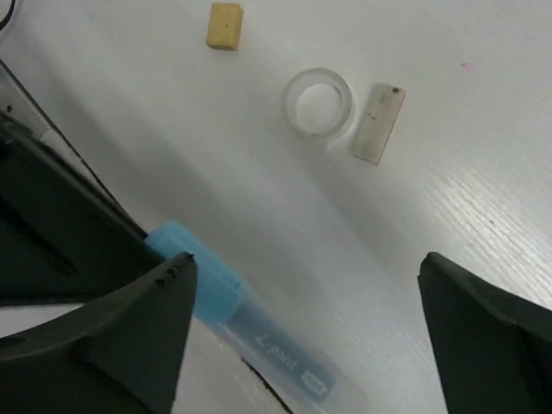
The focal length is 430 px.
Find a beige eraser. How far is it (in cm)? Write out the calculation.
Location: (225, 14)
Edges: (221, 49), (228, 4)
Apparent span = √((228 - 221)² + (49 - 4)²) = 46 px
Real span ≈ 3.4 cm
Depth = focal length × real span / apparent span = 430 × 3.4 / 46 = 31.8 cm
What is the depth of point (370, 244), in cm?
30.0
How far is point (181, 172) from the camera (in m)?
0.334
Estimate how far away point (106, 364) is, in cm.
8.3
